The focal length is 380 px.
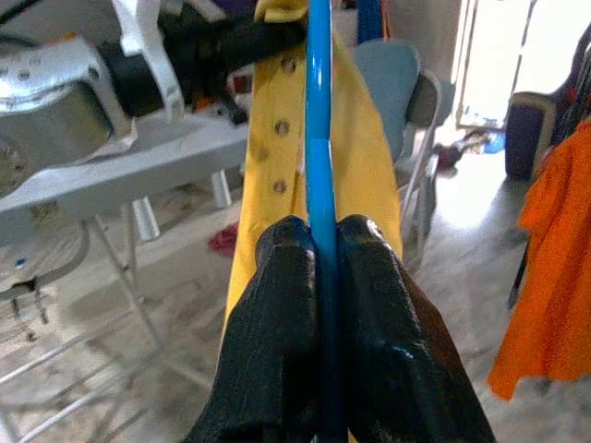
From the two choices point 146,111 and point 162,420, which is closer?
point 146,111

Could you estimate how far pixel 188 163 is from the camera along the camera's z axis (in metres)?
0.612

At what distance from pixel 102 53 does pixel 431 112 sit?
105.1cm

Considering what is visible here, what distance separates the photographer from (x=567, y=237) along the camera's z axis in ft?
2.211

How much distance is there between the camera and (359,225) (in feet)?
0.301

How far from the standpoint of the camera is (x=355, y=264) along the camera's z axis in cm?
7.2

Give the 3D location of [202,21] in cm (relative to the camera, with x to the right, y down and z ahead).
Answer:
(-5.7, -12.2, 22.7)

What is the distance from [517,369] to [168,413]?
32.95 inches

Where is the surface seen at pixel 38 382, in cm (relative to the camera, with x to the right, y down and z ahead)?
(-72.4, 45.5, 104.8)

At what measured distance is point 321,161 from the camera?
102 millimetres

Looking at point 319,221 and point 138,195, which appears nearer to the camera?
point 319,221

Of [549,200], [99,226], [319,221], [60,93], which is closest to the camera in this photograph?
[319,221]

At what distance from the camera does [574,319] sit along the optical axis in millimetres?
771

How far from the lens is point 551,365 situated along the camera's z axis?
2.747ft

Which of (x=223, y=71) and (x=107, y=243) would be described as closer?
(x=223, y=71)

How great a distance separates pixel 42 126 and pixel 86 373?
42.61 inches

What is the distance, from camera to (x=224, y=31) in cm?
23.3

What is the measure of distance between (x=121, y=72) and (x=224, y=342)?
0.675 ft

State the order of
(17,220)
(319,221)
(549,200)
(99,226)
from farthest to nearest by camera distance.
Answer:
(99,226) → (549,200) → (17,220) → (319,221)

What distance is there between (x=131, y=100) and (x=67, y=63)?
37mm

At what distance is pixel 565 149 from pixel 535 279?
25.9 centimetres

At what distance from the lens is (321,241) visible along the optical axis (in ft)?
0.285

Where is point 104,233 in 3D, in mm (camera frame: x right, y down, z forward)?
(-463, 32, 902)
